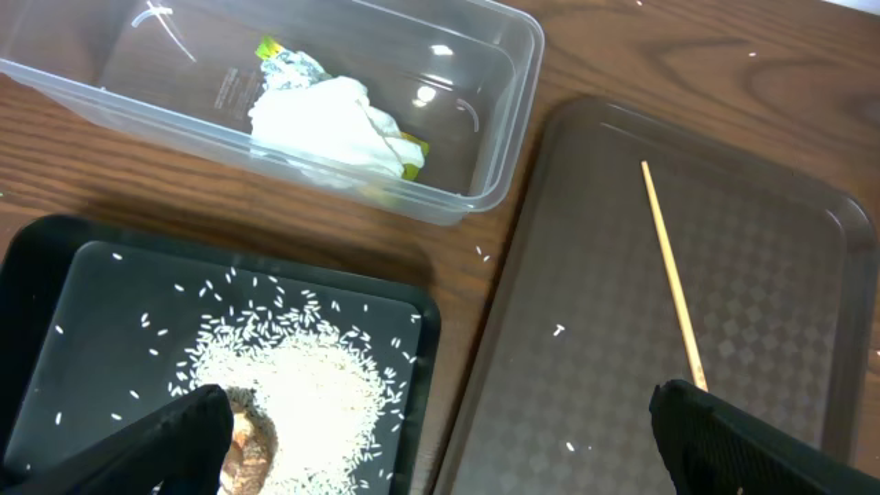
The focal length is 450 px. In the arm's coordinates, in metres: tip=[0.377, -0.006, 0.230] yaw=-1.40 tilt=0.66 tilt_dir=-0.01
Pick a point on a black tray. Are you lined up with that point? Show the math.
Black tray: pixel (77, 289)
Spot straight below the gripper: (395, 355)
Offset right in the picture ≈ -0.222 m
Offset up in the picture ≈ 0.043 m
Picture right, in the arm's axes = (cos(yaw), sin(yaw)) = (cos(-1.40), sin(-1.40)) = (0.170, -0.985)
Picture up, in the arm's axes = (-sin(yaw), cos(yaw)) = (0.985, 0.170)
Move = offset right * picture right + offset up * picture up = -0.222 * (0.170, -0.985) + 0.043 * (0.985, 0.170) = (0.005, 0.226) m
New position = tip + move = (0.377, -0.006) + (0.005, 0.226) = (0.382, 0.220) m
Distance to move = sqrt(0.005^2 + 0.226^2) = 0.226 m
Lined up (within 0.02 m)? 0.226 >= 0.02, so no
